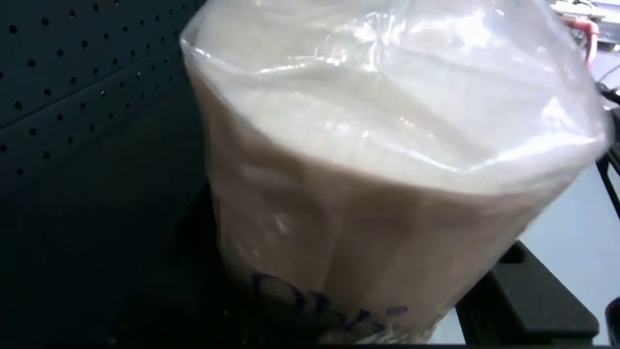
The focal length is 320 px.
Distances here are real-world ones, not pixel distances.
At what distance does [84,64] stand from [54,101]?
1.75 inches

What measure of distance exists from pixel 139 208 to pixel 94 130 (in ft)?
0.38

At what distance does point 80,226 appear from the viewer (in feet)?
0.80

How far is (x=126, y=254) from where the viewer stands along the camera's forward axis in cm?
23.4

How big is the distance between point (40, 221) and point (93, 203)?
0.118ft

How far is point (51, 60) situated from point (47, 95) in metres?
0.03

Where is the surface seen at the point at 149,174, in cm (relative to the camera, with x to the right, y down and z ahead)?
(-14.4, -0.5, 28.9)

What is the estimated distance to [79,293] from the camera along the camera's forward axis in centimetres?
21.2

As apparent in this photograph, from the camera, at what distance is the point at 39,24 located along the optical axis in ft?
0.82

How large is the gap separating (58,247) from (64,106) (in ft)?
0.44

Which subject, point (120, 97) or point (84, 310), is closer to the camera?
point (84, 310)

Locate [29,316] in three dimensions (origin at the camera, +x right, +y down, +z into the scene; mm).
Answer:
(-174, 85, 198)

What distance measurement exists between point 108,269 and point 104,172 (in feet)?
0.32

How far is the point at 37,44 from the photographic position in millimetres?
254

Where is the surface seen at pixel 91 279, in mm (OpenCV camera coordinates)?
(-149, 69, 218)

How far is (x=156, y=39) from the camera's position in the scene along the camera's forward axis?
36.1 centimetres

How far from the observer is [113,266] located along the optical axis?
0.743 ft

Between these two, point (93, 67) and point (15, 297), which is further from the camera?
point (93, 67)

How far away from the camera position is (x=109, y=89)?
0.32m

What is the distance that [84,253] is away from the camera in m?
0.23

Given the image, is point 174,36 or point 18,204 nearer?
point 18,204
